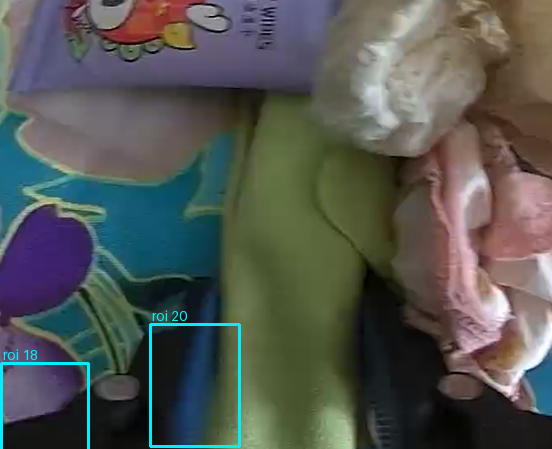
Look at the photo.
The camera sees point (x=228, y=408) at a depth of 0.112 m.
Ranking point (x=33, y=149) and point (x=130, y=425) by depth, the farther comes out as point (x=33, y=149).
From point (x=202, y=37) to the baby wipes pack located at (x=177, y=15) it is 0.010 m.
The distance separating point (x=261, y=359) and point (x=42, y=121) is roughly 0.093 m.
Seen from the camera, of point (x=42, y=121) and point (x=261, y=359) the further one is point (x=42, y=121).
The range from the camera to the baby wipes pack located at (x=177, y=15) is 0.125 m.
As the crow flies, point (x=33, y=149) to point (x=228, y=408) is 0.090 m.
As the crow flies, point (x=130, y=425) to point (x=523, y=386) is 0.103 m.
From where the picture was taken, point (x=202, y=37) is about 0.125 m away.
